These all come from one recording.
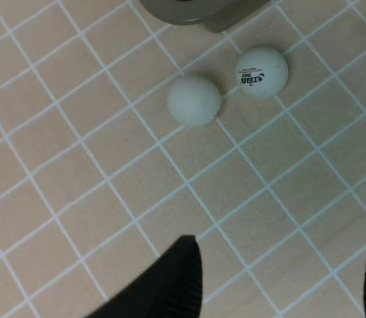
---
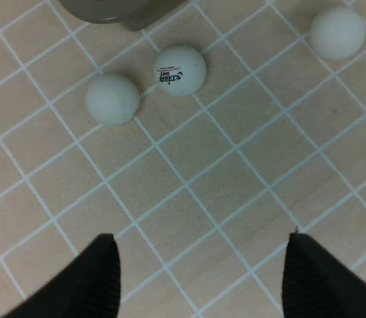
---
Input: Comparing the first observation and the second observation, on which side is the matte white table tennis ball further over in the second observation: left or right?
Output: Left
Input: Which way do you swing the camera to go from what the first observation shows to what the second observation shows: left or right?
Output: Right
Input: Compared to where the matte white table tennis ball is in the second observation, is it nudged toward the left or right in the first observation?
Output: Right
